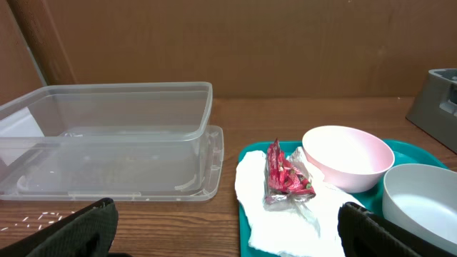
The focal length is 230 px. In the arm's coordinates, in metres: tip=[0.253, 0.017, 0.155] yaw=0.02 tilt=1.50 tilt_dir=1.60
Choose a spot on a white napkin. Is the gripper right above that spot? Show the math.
White napkin: at (311, 239)
Where the gripper would land: below the picture
Offset right in the picture ≈ 0.086 m
Offset up in the picture ≈ 0.089 m
Picture right, in the arm's axes = (cos(yaw), sin(yaw)) = (cos(0.02), sin(0.02)) = (1.000, 0.020)
Picture up, in the arm's axes = (-sin(yaw), cos(yaw)) = (-0.020, 1.000)
Move = offset right × picture right + offset up × picture up = 0.086 × (1.000, 0.020) + 0.089 × (-0.020, 1.000) = (0.084, 0.091) m
Goal = tip + move = (0.253, 0.017) + (0.084, 0.091) = (0.337, 0.108) m
Distance to move = √(0.084² + 0.091²) = 0.124 m
Lined up (within 0.02 m)? 0.124 ≥ 0.02, so no
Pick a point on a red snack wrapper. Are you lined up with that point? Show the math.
Red snack wrapper: at (288, 185)
Where the gripper would land: below the picture
Offset right in the picture ≈ 0.073 m
Offset up in the picture ≈ 0.158 m
Picture right, in the arm's axes = (cos(yaw), sin(yaw)) = (cos(0.02), sin(0.02)) = (1.000, 0.020)
Picture up, in the arm's axes = (-sin(yaw), cos(yaw)) = (-0.020, 1.000)
Move = offset right × picture right + offset up × picture up = 0.073 × (1.000, 0.020) + 0.158 × (-0.020, 1.000) = (0.070, 0.159) m
Goal = tip + move = (0.253, 0.017) + (0.070, 0.159) = (0.323, 0.176) m
Distance to move = √(0.070² + 0.159²) = 0.174 m
Lined up (within 0.02 m)? 0.174 ≥ 0.02, so no
